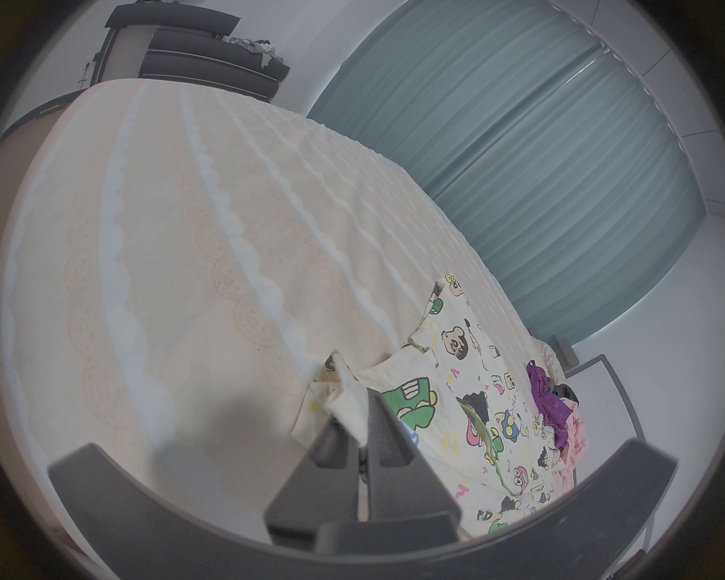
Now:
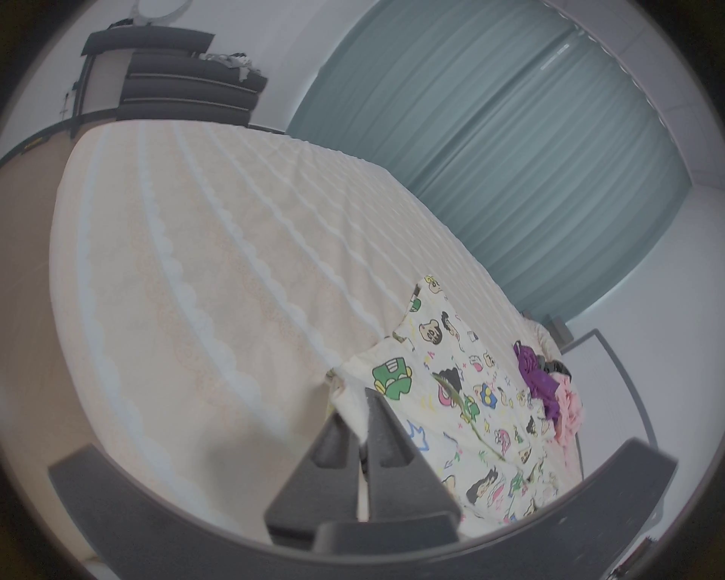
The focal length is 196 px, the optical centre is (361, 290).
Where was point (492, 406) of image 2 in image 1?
[513, 438]
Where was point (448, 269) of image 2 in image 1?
[465, 273]
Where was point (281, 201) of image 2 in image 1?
[281, 161]
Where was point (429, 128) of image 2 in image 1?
[450, 132]
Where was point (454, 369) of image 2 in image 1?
[482, 394]
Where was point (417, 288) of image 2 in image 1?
[437, 287]
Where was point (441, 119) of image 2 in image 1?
[464, 123]
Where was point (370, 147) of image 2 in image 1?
[388, 146]
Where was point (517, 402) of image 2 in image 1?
[533, 431]
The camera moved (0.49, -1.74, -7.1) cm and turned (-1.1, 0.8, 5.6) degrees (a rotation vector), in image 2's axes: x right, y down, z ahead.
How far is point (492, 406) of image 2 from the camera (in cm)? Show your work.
In image 1: (513, 438)
Lens distortion: too large to triangulate
Depth ≈ 27.1 cm
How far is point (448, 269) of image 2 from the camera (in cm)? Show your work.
In image 1: (465, 273)
Lens distortion: too large to triangulate
Depth ≈ 58.6 cm
